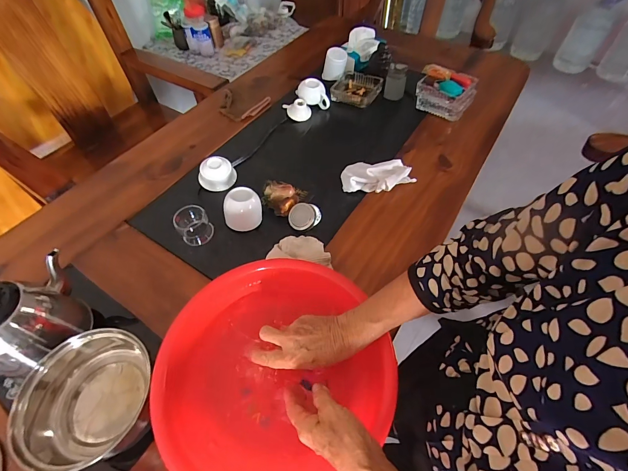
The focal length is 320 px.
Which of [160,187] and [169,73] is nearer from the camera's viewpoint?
[160,187]

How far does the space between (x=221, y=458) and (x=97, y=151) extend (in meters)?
1.35

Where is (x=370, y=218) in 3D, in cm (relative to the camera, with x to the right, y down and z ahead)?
(11.8, -3.6, 65.9)

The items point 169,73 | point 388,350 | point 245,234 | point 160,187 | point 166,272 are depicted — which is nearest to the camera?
point 388,350

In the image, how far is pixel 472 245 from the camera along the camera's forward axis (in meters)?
0.35

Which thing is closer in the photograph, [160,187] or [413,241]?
[413,241]

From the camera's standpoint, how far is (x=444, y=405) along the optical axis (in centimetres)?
37.1

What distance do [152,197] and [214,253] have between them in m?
0.22

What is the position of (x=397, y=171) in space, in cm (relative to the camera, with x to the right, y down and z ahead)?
(18.3, -14.0, 69.3)

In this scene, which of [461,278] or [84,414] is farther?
[84,414]

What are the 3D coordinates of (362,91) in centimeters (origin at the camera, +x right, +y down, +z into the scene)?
(14.3, -42.2, 92.8)

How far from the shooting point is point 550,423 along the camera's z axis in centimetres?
21.7

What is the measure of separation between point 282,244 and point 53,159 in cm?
117.6

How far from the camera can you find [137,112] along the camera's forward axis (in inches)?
56.02

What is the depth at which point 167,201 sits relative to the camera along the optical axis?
2.276 feet

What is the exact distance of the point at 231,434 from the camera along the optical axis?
1.348ft

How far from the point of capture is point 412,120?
884 millimetres

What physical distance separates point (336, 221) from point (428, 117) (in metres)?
0.41

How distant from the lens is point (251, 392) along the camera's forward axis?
1.517 ft

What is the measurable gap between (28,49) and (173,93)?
0.47 m

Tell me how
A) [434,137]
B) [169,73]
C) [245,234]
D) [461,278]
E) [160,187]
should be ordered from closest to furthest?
[461,278] → [245,234] → [160,187] → [434,137] → [169,73]

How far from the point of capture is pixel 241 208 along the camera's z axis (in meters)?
0.62

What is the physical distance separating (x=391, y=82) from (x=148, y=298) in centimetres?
79.5
